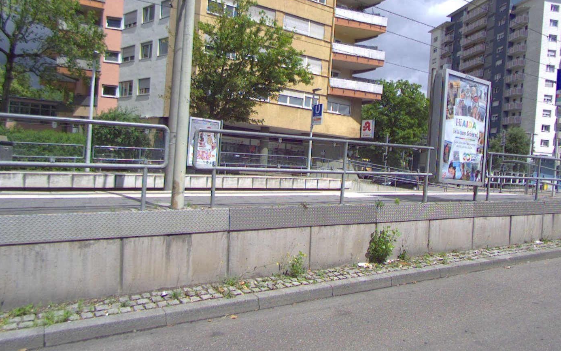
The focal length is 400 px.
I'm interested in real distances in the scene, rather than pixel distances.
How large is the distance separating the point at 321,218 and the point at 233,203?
1281 mm

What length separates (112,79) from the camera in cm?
3320

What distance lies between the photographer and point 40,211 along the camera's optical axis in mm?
3686

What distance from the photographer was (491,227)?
7.61 meters

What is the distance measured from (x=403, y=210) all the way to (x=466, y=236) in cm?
173

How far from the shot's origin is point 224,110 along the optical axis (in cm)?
2559

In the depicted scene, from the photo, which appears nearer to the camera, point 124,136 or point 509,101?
point 124,136

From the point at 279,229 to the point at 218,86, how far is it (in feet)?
65.5

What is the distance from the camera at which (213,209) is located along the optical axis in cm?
459

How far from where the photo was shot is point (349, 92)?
33290mm

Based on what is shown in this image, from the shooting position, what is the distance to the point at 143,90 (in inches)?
1224

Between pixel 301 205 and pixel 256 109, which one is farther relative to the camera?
pixel 256 109

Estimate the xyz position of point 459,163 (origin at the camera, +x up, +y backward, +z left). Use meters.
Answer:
(0.20, -7.18, -3.20)

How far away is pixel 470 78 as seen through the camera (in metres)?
7.18

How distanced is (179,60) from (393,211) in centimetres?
381

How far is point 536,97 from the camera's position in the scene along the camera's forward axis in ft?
252

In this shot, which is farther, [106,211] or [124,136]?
[124,136]

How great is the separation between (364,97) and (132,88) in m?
19.6

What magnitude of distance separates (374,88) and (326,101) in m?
5.60

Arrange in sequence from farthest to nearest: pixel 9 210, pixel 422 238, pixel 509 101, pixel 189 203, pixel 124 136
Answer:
pixel 509 101 → pixel 124 136 → pixel 422 238 → pixel 189 203 → pixel 9 210

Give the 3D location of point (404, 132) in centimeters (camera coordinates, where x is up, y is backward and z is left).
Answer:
(405, -3947, -1224)

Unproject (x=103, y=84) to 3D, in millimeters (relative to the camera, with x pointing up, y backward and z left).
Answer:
(8302, -37428, 16869)

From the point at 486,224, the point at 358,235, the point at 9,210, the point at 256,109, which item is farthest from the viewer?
the point at 256,109
